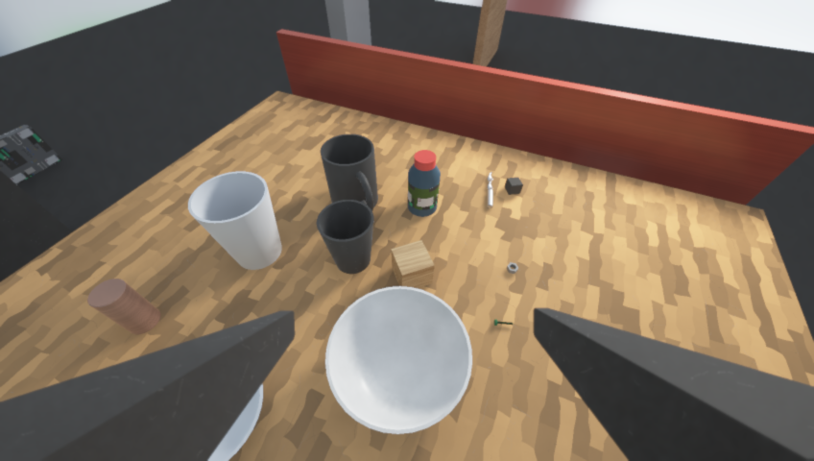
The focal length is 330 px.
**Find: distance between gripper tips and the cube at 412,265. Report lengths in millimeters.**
254

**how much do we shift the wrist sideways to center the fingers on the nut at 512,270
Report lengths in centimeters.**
13.2 right

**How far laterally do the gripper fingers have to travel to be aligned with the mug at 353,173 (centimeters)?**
7.9 left

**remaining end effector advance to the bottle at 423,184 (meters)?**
0.321

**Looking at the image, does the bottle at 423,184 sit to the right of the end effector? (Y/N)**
Y

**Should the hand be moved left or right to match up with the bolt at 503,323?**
right

